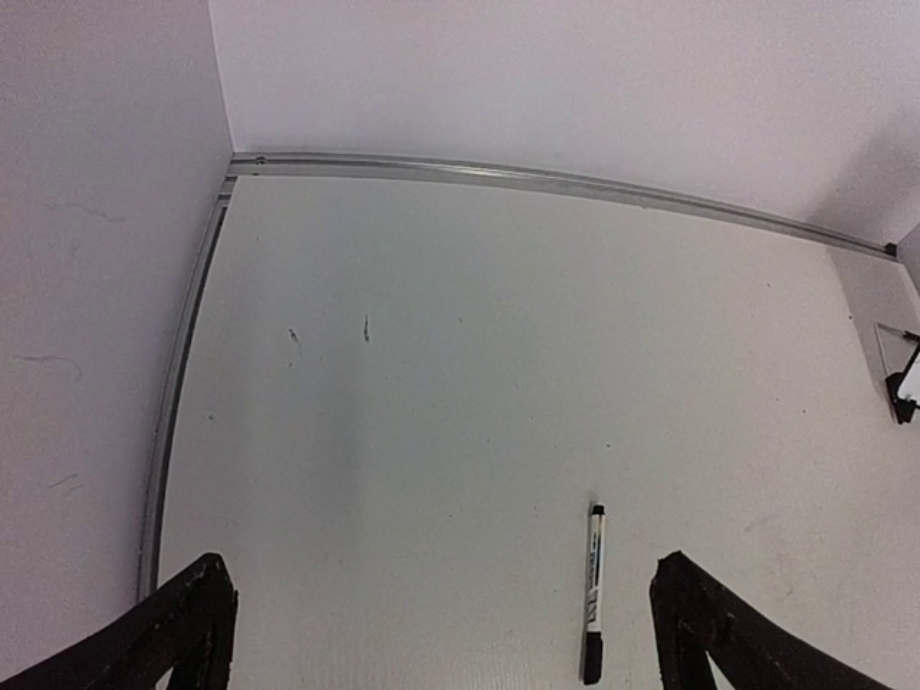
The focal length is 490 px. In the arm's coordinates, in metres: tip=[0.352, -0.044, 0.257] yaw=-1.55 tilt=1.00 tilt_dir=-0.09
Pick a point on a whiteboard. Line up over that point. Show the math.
Whiteboard: at (433, 367)
Going straight down, the gripper lands at: (387, 598)
Offset right in the image: about 0.029 m
Offset up in the image: about 0.186 m
Image right, in the arm's axes = (cos(yaw), sin(yaw)) = (cos(-1.55), sin(-1.55)) = (0.021, -1.000)
Image up, in the arm's axes = (-sin(yaw), cos(yaw)) = (1.000, 0.021)
Move = offset right * image right + offset up * image up = 0.029 * (0.021, -1.000) + 0.186 * (1.000, 0.021) = (0.187, -0.025) m
Target = tip + move = (0.352, -0.044) + (0.187, -0.025) = (0.539, -0.069) m
Length of the move = sqrt(0.187^2 + (-0.025)^2) = 0.189 m
Already lined up (within 0.02 m)? 0.189 >= 0.02, so no
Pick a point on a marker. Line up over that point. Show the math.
Marker: at (592, 661)
Going straight down, the gripper lands at: (387, 598)
Offset right in the image: about 0.152 m
Offset up in the image: about -0.055 m
Image right, in the arm's axes = (cos(yaw), sin(yaw)) = (cos(-1.55), sin(-1.55)) = (0.021, -1.000)
Image up, in the arm's axes = (-sin(yaw), cos(yaw)) = (1.000, 0.021)
Move = offset right * image right + offset up * image up = 0.152 * (0.021, -1.000) + (-0.055) * (1.000, 0.021) = (-0.052, -0.153) m
Target = tip + move = (0.352, -0.044) + (-0.052, -0.153) = (0.300, -0.197) m
Length of the move = sqrt((-0.052)^2 + (-0.153)^2) = 0.162 m
Already lined up (within 0.02 m)? 0.162 >= 0.02, so no
